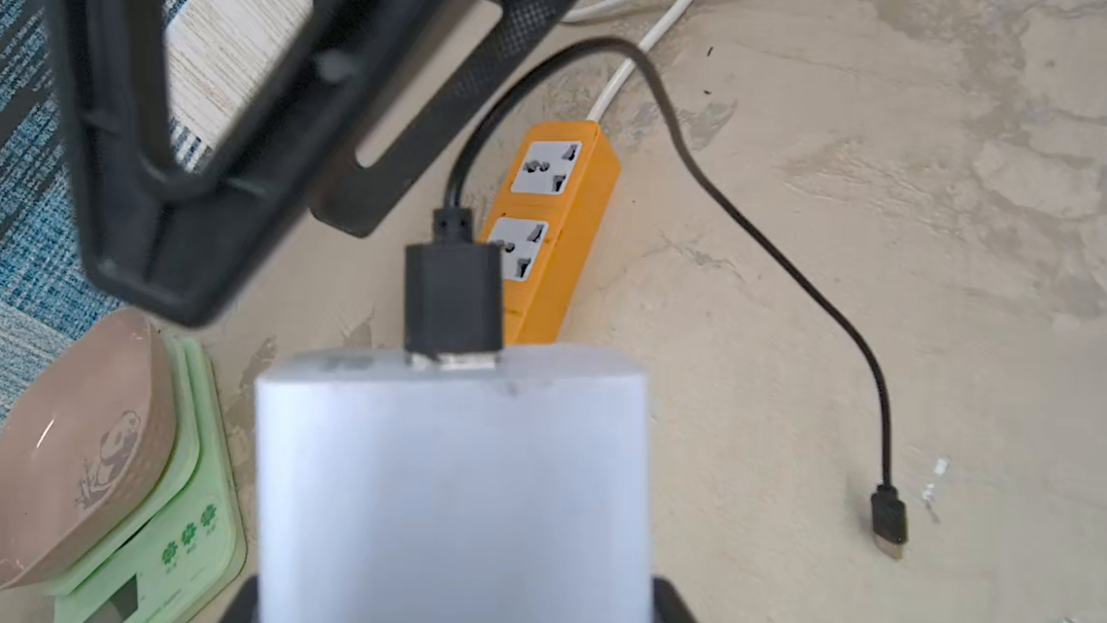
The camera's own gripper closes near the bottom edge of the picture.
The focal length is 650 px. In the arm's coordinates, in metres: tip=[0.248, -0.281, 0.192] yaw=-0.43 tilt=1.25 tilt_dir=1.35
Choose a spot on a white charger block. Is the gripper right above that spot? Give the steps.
White charger block: pixel (450, 589)
Spot straight below the gripper: (466, 613)
Error right in the picture: about 0.015 m (as if seen from straight overhead; perspective puts the point's pixel left of the landing spot)
Error up in the picture: about -0.005 m (as if seen from straight overhead; perspective puts the point's pixel above the landing spot)
Picture right, in the arm's axes = (cos(yaw), sin(yaw)) = (cos(-0.43), sin(-0.43)) = (0.909, -0.417)
Picture up, in the arm's axes = (-sin(yaw), cos(yaw)) = (0.417, 0.909)
Move = error right * picture right + error up * picture up = 0.015 * (0.909, -0.417) + (-0.005) * (0.417, 0.909) = (0.012, -0.011) m
Goal = tip + move = (0.248, -0.281) + (0.012, -0.011) = (0.260, -0.292) m
Distance to move = sqrt(0.012^2 + (-0.011)^2) = 0.016 m
Lined up (within 0.02 m)? 0.016 < 0.02, so yes
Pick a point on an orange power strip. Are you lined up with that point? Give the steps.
Orange power strip: pixel (557, 224)
Spot straight below the gripper: (466, 613)
Error right in the picture: about -0.034 m (as if seen from straight overhead; perspective puts the point's pixel right of the landing spot)
Error up in the picture: about 0.203 m
Picture right, in the arm's axes = (cos(yaw), sin(yaw)) = (cos(-0.43), sin(-0.43)) = (0.909, -0.417)
Picture up, in the arm's axes = (-sin(yaw), cos(yaw)) = (0.417, 0.909)
Move = error right * picture right + error up * picture up = -0.034 * (0.909, -0.417) + 0.203 * (0.417, 0.909) = (0.054, 0.199) m
Goal = tip + move = (0.248, -0.281) + (0.054, 0.199) = (0.302, -0.082) m
Distance to move = sqrt(0.054^2 + 0.199^2) = 0.206 m
Lined up (within 0.02 m)? 0.206 >= 0.02, so no
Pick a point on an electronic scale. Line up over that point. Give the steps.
Electronic scale: pixel (144, 589)
Spot straight below the gripper: (466, 613)
Error right in the picture: about -0.303 m
Error up in the picture: about 0.081 m
Picture right, in the arm's axes = (cos(yaw), sin(yaw)) = (cos(-0.43), sin(-0.43)) = (0.909, -0.417)
Picture up, in the arm's axes = (-sin(yaw), cos(yaw)) = (0.417, 0.909)
Move = error right * picture right + error up * picture up = -0.303 * (0.909, -0.417) + 0.081 * (0.417, 0.909) = (-0.242, 0.200) m
Goal = tip + move = (0.248, -0.281) + (-0.242, 0.200) = (0.006, -0.081) m
Distance to move = sqrt((-0.242)^2 + 0.200^2) = 0.314 m
Lined up to begin with (within 0.02 m)? 0.314 >= 0.02, so no
